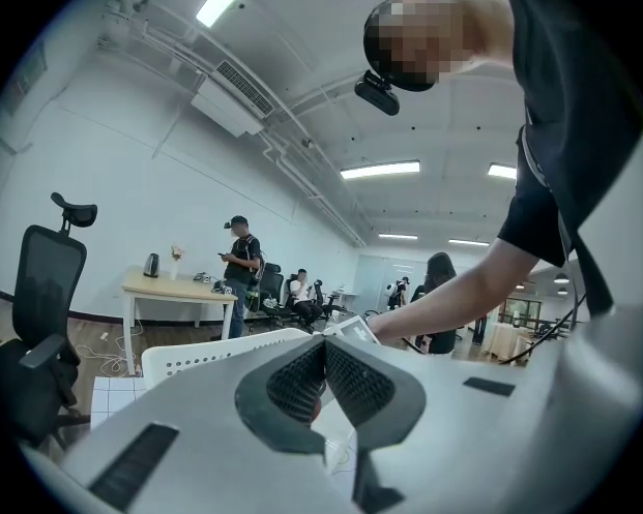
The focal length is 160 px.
Input: Let me know the depth of the spot at pixel column 439, row 198.
[A] 1.94 m
[B] 3.46 m
Output: [B]
Input: How far is the spot at pixel column 433, row 157 from me, looking through this camera?
[A] 1.62 m
[B] 2.36 m
Output: [B]
Input: Now determine: the spot at pixel column 251, row 227 or the spot at pixel column 322, row 224, which is farther from the camera?
[A] the spot at pixel column 322, row 224
[B] the spot at pixel column 251, row 227
Output: [A]
